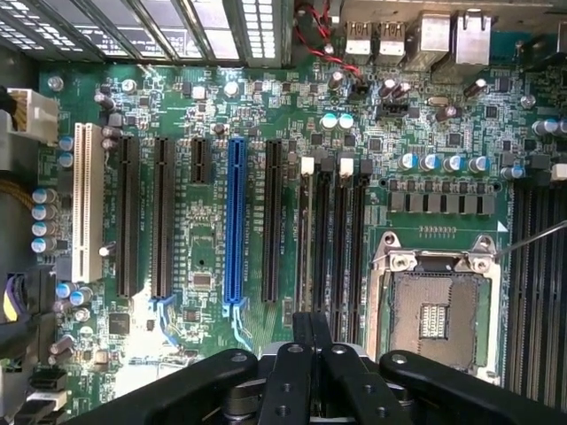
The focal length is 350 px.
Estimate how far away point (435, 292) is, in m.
0.200
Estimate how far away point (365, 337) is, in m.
0.201
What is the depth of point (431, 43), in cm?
17.1
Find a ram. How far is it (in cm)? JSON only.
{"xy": [305, 257], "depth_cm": 20.0}
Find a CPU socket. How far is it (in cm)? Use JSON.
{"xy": [435, 309], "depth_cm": 20.1}
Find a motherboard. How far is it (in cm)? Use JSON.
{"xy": [204, 265], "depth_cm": 20.1}
